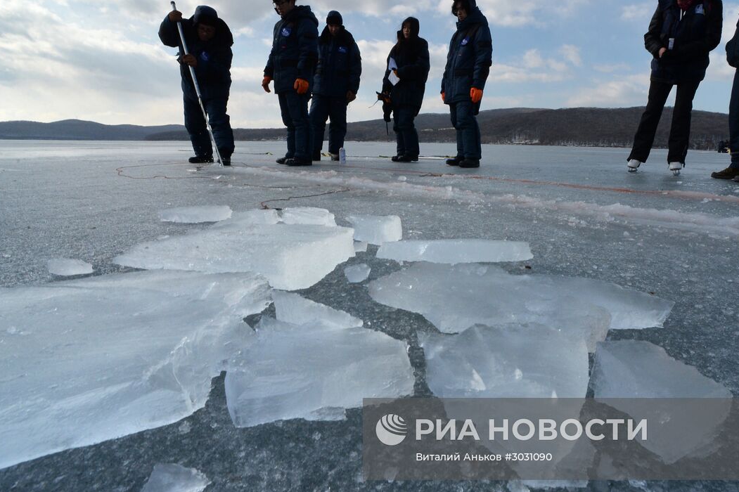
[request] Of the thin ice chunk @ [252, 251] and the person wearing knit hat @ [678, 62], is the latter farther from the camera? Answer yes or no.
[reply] Yes
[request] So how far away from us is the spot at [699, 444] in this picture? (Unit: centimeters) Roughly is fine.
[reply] 105 centimeters
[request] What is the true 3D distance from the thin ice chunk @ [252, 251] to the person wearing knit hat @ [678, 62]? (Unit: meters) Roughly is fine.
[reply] 4.09 meters
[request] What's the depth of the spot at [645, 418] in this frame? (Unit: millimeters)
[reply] 1087 millimeters
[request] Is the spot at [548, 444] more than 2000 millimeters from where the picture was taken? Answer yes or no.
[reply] No
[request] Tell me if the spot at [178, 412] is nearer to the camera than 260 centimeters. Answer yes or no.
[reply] Yes
